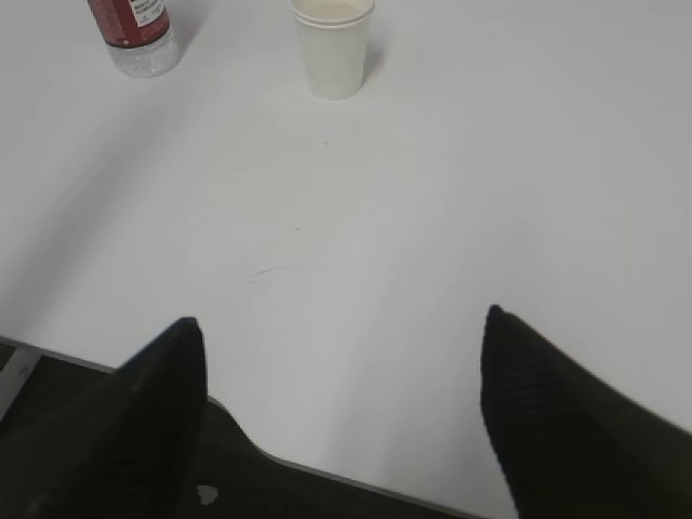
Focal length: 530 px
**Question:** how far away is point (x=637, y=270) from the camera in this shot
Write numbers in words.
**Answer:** Sixteen inches.

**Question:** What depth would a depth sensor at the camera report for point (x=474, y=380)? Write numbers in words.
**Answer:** Fourteen inches.

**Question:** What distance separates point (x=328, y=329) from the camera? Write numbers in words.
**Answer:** Fifteen inches.

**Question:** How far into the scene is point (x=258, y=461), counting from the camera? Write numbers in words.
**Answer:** Thirteen inches.

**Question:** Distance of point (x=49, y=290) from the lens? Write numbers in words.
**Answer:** Fifteen inches.

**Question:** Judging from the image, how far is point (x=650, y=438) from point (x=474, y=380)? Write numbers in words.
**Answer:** Eleven inches.

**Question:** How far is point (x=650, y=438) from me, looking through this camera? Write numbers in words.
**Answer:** Three inches.

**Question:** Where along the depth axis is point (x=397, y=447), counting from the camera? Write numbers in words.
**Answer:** Thirteen inches.

